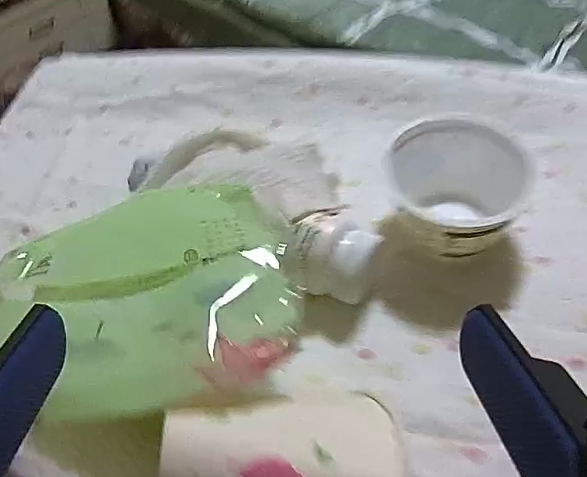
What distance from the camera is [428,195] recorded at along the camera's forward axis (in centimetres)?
31.7

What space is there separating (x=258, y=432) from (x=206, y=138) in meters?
0.211

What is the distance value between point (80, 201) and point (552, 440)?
0.361 m

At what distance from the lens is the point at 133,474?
0.173 meters

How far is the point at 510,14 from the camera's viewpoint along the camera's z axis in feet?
2.669

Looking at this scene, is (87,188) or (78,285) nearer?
(78,285)

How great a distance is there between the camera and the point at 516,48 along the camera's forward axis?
729 mm

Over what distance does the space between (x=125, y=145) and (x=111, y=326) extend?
0.253 m

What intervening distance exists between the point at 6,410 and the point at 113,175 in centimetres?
31.7

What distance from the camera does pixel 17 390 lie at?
89mm

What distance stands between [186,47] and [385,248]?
49.47 inches

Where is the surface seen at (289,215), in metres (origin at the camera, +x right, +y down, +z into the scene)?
(-0.002, -0.013, 0.266)

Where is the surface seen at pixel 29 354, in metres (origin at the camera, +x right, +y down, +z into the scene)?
(-0.057, 0.027, 0.096)

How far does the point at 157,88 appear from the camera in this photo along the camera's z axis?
43.0 cm

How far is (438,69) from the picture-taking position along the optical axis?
38.3 centimetres

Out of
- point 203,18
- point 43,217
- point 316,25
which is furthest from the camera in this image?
point 203,18

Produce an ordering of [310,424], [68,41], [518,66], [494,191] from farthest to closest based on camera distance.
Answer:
1. [68,41]
2. [518,66]
3. [494,191]
4. [310,424]

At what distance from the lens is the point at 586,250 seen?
0.917ft

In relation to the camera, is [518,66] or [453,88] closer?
[453,88]

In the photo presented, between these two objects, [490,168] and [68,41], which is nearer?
[490,168]

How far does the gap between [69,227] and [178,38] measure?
4.313 feet

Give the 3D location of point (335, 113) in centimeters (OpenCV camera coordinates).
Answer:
(3.4, -9.9, 38.6)

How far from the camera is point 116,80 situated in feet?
1.463
